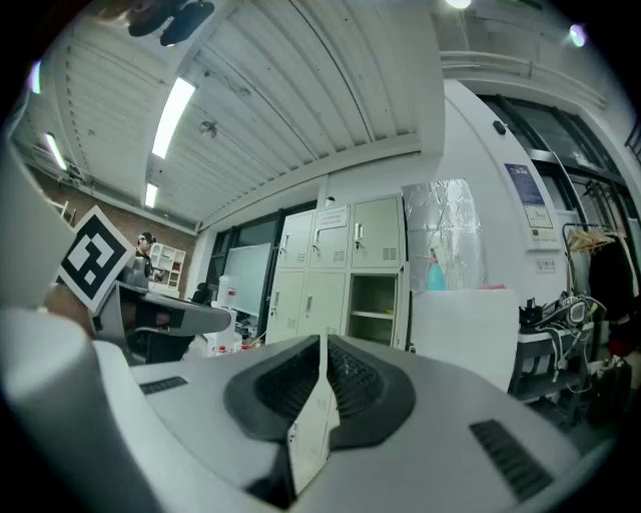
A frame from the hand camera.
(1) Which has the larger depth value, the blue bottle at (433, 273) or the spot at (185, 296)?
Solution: The spot at (185, 296), it's more distant.
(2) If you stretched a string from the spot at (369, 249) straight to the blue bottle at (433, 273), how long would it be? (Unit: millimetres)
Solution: approx 345 mm
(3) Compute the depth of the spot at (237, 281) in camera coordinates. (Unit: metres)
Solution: 2.080 m.
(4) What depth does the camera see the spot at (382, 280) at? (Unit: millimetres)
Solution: The spot at (382, 280) sits about 1112 mm away.
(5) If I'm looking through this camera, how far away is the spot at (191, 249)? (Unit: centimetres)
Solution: It's about 380.3 cm away.
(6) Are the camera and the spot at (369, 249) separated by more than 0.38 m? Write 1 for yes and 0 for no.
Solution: 1
